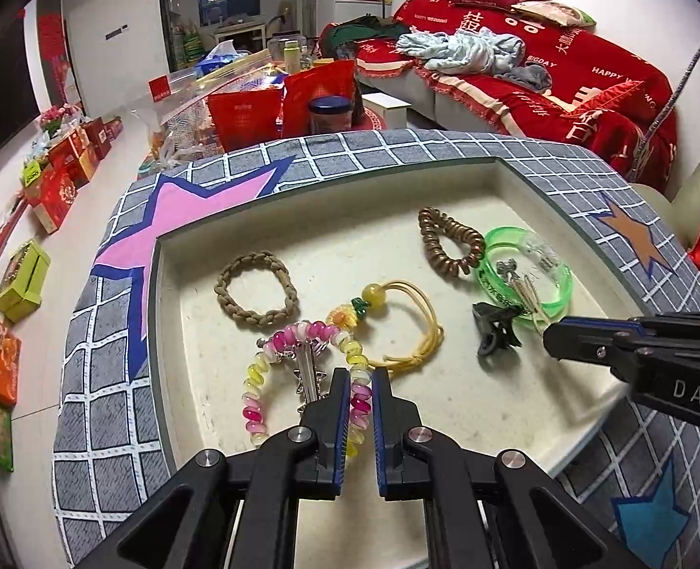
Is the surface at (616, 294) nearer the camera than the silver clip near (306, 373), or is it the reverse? silver clip near (306, 373)
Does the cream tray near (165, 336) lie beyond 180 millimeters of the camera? No
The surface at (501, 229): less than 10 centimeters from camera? No
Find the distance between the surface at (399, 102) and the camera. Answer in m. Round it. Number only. 1.42
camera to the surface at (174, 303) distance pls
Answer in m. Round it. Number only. 0.17
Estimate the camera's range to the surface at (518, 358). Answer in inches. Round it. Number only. 6
